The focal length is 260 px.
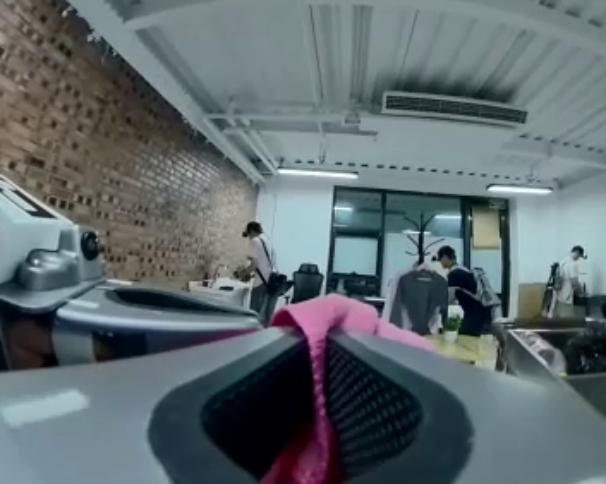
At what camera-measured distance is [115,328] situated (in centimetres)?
14.5

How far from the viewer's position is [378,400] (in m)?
0.08

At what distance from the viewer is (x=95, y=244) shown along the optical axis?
0.19 metres

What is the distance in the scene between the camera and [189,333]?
0.523 ft

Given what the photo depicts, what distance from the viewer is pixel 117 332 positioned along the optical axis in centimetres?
14.6

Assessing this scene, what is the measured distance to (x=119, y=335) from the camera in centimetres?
14.7

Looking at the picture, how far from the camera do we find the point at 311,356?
0.10 meters
